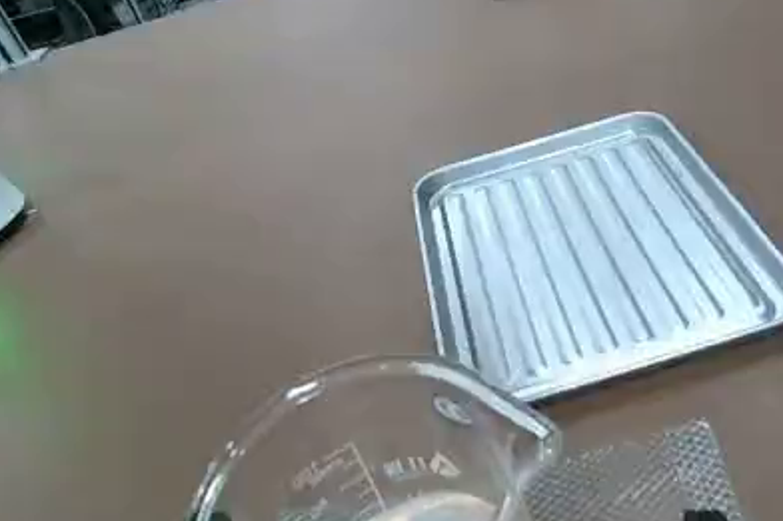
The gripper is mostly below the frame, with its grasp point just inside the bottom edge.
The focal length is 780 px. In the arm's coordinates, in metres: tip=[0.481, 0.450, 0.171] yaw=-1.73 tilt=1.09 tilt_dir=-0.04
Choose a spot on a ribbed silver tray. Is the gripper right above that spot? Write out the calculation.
Ribbed silver tray: pixel (590, 252)
Where the gripper would land: (463, 515)
Gap right in the picture ≈ 0.026 m
Gap up in the picture ≈ 0.296 m
Picture right, in the arm's axes = (cos(yaw), sin(yaw)) = (cos(-1.73), sin(-1.73)) = (-0.159, -0.987)
Picture up, in the arm's axes = (-sin(yaw), cos(yaw)) = (0.987, -0.159)
Move = gap right × picture right + gap up × picture up = 0.026 × (-0.159, -0.987) + 0.296 × (0.987, -0.159) = (0.288, -0.073) m
New position = tip + move = (0.481, 0.450) + (0.288, -0.073) = (0.769, 0.377) m
Length of the move = √(0.288² + (-0.073)²) = 0.297 m
Lined up (within 0.02 m)? 0.297 ≥ 0.02, so no
